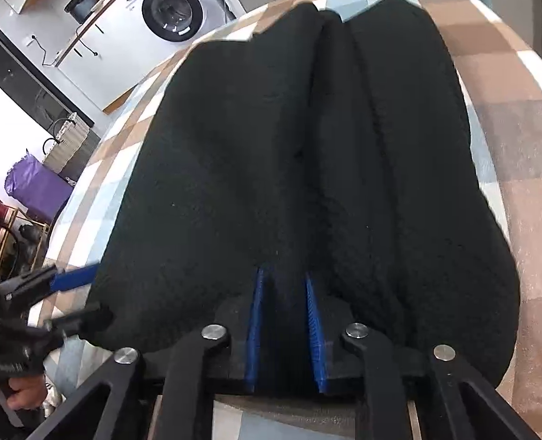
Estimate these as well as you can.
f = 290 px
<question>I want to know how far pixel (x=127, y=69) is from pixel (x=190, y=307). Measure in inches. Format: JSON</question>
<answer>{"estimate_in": 102.2}</answer>
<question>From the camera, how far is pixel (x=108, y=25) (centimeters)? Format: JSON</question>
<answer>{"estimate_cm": 159.1}</answer>
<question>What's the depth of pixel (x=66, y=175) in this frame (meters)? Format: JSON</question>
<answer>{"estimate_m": 1.345}</answer>
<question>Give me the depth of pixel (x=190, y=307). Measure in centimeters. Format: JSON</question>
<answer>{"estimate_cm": 15.8}</answer>
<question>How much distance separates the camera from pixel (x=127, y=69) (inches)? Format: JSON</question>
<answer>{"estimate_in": 79.1}</answer>
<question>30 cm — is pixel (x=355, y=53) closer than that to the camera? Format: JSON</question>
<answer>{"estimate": true}</answer>
